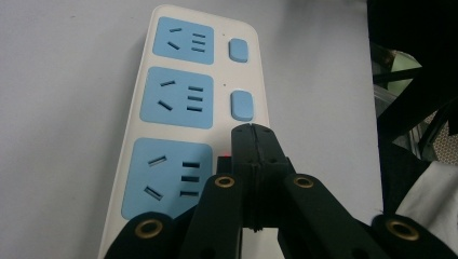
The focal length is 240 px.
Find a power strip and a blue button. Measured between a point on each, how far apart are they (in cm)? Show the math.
Power strip: pixel (199, 92), depth ≈ 12.2 cm
Blue button: pixel (241, 96), depth ≈ 12.8 cm
Gap in the image plane ≈ 2.2 cm
Depth gap = 12.8 - 12.2 = 0.6 cm
Total distance = sqrt(gap in the image plane^2 + depth gap^2) = sqrt(2.2^2 + 0.6^2) = 2.3 cm
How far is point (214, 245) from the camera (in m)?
0.047
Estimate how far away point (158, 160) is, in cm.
10.1
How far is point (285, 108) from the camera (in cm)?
17.4
